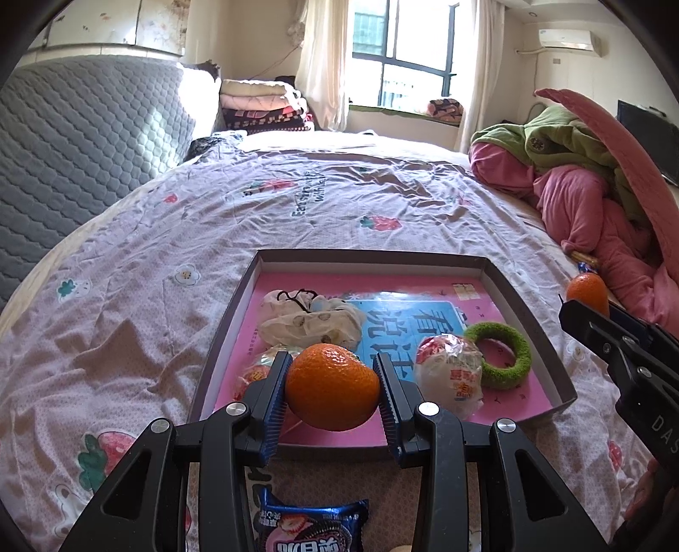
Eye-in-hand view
Could you estimate how far the shallow grey box seen at (526, 314) is from the camera? -> about 22.9 centimetres
Could you estimate how far point (414, 333) is from the camera? -> about 24.3 centimetres
Could you estimate how far the wrapped white egg toy seen at (453, 373) is from the camera? -> about 15.2 centimetres
Could you estimate how far point (274, 376) is from the camera? -> about 9.4 centimetres
Could you estimate how far point (413, 159) is from the camera? -> about 79.7 centimetres
Could you estimate how far point (233, 282) is from the camera? -> about 29.7 centimetres
